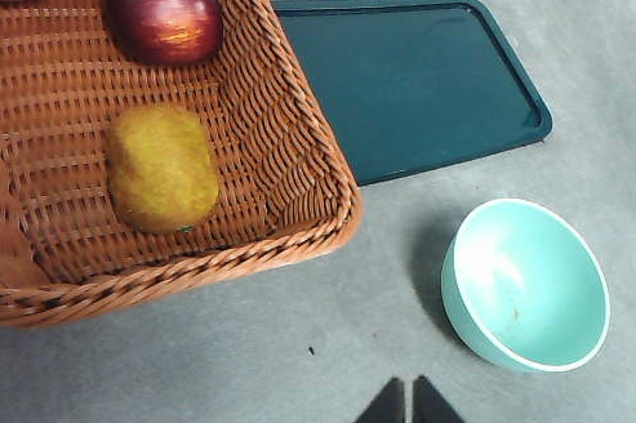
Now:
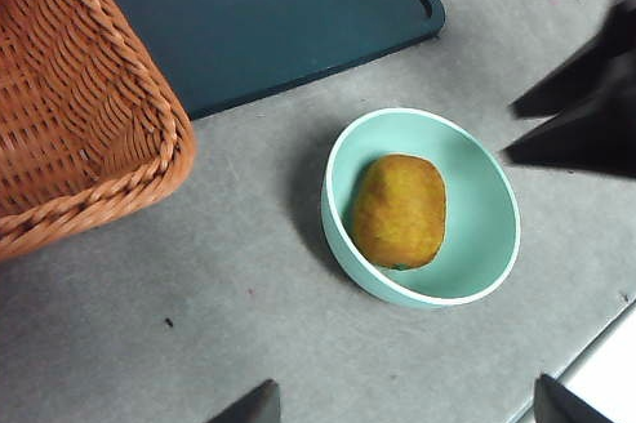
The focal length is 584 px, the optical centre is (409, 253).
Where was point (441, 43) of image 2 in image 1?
[546, 146]
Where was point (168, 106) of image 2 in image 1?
[346, 179]
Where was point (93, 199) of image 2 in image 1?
[288, 244]
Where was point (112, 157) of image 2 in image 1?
[291, 213]
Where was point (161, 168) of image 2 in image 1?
[337, 227]
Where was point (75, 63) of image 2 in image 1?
[275, 138]
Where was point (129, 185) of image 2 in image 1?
[313, 237]
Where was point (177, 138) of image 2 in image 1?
[350, 205]
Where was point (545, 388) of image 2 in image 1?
on the gripper
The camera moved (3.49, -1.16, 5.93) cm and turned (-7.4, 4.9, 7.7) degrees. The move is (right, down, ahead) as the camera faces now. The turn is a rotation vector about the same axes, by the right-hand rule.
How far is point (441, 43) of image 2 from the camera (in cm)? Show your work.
Same point in image 1: (546, 146)
Lens distortion: small
Corrected for the turn = (546, 146) rotated by (7.4, -4.9, -7.7) degrees = (477, 54)
Disparity in x = 477 - 441 = 36 px
Pixels from centre = 477 - 409 = 68 px
Depth = (focal length * move right - pixels from centre * move ahead) / disparity = (584 * 3.49 - 68 * 5.93) / 36 = (2038.16 - 403.24) / 36 = 1634.92 / 36 = 45.4 cm
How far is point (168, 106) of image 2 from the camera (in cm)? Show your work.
Same point in image 1: (346, 179)
Lens distortion: small
Corrected for the turn = (346, 179) rotated by (7.4, -4.9, -7.7) degrees = (278, 112)
Disparity in x = 278 - 168 = 110 px
Pixels from centre = 278 - 409 = -131 px
Depth = (focal length * move right - pixels from centre * move ahead) / disparity = (584 * 3.49 - (-131) * 5.93) / 110 = (2038.16 - (-776.83)) / 110 = 2814.99 / 110 = 25.6 cm
